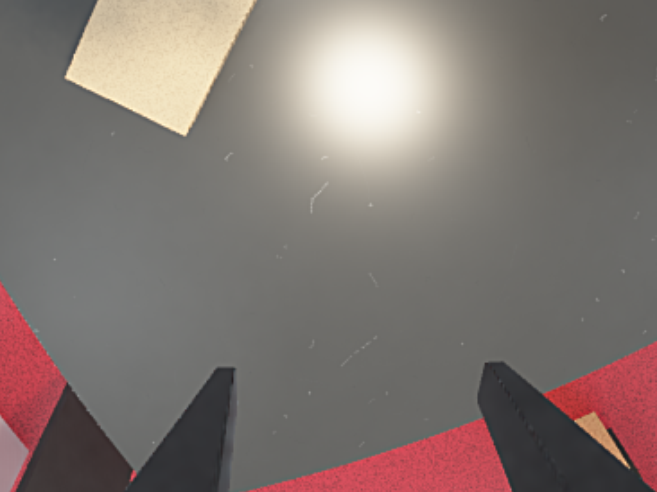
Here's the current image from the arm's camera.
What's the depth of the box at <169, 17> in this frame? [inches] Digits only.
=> 13.6
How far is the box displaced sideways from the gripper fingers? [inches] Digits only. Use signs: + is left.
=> +3.6
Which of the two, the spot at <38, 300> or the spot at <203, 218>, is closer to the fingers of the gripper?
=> spot at <203, 218>
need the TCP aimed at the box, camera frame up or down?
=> up
